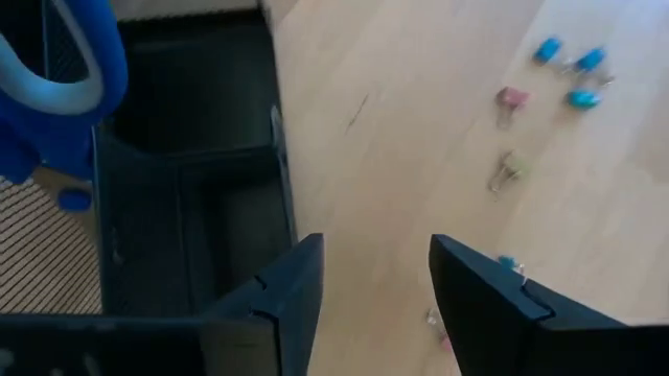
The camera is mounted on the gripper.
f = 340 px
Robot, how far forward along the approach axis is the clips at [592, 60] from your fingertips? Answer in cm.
14.7cm

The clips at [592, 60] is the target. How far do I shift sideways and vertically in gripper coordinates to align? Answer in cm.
16.1cm to the right; 6.2cm up

